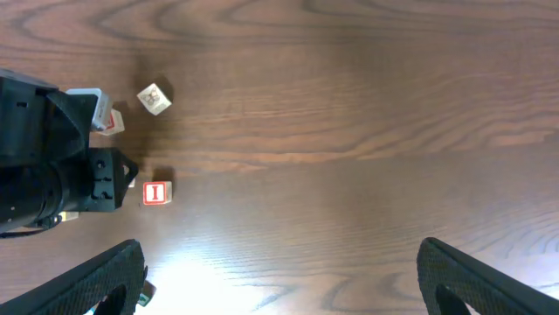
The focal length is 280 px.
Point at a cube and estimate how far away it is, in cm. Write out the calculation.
Location: (115, 128)
Opposite edges: (109, 134), (121, 114)
Size in pixels = sqrt((121 - 109)^2 + (134 - 114)^2) = 23 px
True size: about 3.4 cm
Distance from the camera = focal length * true size / size in pixels = 280 * 3.4 / 23 = 41.4 cm
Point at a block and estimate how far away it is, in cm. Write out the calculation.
Location: (154, 100)
Opposite edges: (145, 89), (163, 110)
Size in pixels = sqrt((163 - 145)^2 + (110 - 89)^2) = 28 px
True size: about 3.7 cm
Distance from the camera = focal length * true size / size in pixels = 280 * 3.7 / 28 = 37.0 cm
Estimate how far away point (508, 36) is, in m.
0.478
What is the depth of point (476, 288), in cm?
6.6
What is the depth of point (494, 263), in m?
0.449
